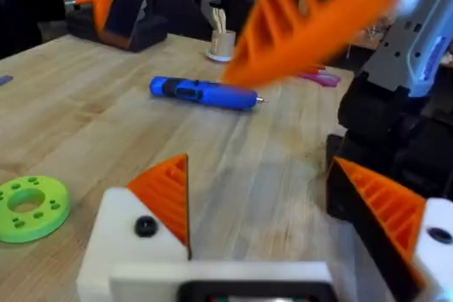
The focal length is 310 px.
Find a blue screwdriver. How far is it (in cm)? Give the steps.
Position in the image: (205, 91)
Edges: (150, 82), (257, 102)
Size in the image = √((257 - 150)² + (102 - 82)²) = 109 px
Actual size ≈ 20.8 cm
Distance = focal length × actual size / size in the image = 310 × 20.8 / 109 = 59.2 cm
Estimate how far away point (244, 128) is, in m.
0.551
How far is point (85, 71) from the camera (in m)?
0.683
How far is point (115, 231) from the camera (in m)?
0.113
